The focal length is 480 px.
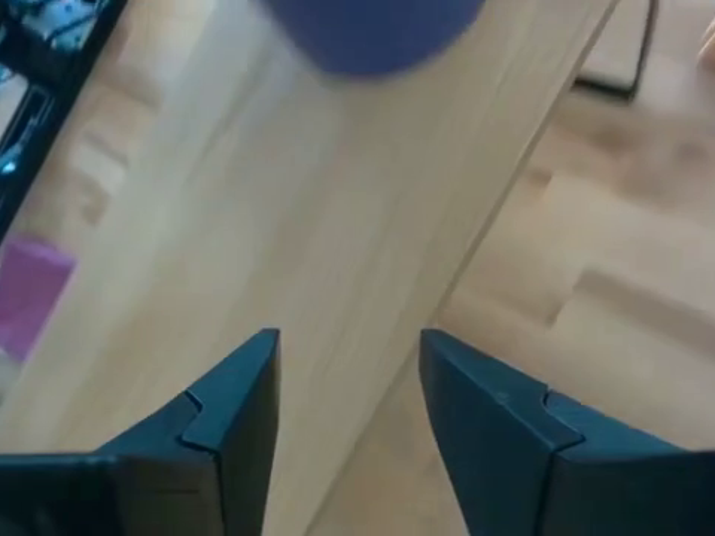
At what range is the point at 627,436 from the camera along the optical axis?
0.217 feet

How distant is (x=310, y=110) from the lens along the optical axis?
0.722 ft

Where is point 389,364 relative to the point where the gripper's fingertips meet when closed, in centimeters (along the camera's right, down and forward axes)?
(1.0, 1.6, 6.9)

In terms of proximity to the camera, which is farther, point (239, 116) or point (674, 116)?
point (674, 116)

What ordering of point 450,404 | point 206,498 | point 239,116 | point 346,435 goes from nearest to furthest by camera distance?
point 206,498 → point 450,404 → point 346,435 → point 239,116

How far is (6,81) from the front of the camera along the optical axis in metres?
0.581

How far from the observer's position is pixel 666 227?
29.2 centimetres

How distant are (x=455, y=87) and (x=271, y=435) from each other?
0.518ft

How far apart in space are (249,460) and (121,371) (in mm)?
190

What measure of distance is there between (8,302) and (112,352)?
357mm

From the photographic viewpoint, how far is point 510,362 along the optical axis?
30.8 cm

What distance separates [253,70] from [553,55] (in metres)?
0.138

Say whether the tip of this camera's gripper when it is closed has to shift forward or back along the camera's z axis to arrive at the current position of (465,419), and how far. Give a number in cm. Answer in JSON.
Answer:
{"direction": "back", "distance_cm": 2.3}

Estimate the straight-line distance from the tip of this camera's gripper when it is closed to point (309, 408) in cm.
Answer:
8.7

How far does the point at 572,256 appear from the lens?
30.8cm

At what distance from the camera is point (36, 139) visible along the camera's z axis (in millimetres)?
531

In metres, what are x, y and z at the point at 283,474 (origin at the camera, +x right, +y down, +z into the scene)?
(-0.029, 0.079, 0.184)

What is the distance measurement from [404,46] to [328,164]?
0.182 feet

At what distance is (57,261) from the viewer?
477mm

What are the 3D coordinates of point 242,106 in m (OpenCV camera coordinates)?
(-0.058, -0.081, 0.238)

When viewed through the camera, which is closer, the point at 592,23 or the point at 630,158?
the point at 592,23

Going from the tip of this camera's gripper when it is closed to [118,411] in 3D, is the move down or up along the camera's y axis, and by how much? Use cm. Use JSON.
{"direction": "down", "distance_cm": 5.1}

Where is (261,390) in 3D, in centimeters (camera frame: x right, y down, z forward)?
(-1.6, 2.0, 7.7)

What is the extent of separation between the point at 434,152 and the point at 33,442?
25.1 centimetres

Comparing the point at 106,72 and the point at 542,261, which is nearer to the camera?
the point at 542,261

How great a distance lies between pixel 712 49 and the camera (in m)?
0.284

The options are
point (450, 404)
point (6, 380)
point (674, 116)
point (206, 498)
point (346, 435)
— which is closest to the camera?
point (206, 498)
